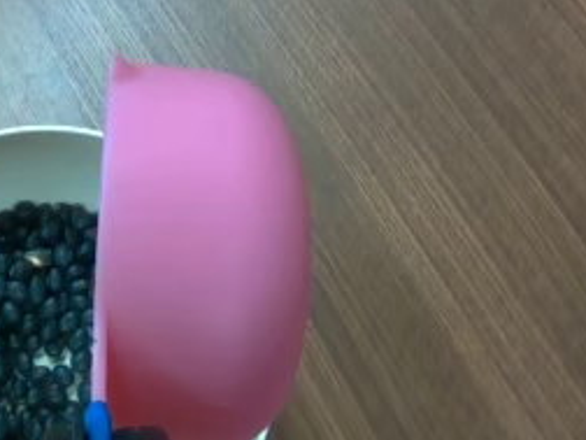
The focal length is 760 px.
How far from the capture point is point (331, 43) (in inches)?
16.46

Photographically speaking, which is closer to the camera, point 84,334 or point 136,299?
point 136,299

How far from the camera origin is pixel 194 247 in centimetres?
11.0

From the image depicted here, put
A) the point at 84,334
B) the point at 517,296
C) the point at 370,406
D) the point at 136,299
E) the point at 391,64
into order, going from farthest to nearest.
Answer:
1. the point at 391,64
2. the point at 517,296
3. the point at 370,406
4. the point at 84,334
5. the point at 136,299

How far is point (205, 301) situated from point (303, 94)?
0.31 meters

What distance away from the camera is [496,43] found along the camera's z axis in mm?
430

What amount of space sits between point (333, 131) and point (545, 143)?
0.10 meters

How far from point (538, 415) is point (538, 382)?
0.01 metres

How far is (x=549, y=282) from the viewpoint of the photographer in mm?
394

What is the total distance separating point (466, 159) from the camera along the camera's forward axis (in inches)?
16.04

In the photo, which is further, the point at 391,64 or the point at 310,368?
the point at 391,64

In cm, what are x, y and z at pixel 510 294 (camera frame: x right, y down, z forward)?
(9.8, 3.4, 38.9)

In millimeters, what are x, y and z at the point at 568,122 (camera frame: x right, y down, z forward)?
(134, -50, 421)

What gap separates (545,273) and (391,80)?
0.12 meters

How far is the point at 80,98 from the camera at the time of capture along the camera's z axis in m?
0.39

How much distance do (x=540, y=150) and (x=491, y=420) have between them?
136 millimetres

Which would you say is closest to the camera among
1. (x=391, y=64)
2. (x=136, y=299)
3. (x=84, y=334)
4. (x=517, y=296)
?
(x=136, y=299)

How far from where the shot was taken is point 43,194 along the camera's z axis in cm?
30.7

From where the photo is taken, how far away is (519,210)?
15.86 inches

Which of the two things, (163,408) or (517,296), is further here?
(517,296)

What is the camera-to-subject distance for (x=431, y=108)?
0.41 metres

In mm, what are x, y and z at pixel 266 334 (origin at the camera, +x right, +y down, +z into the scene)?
(-4, 17, 115)
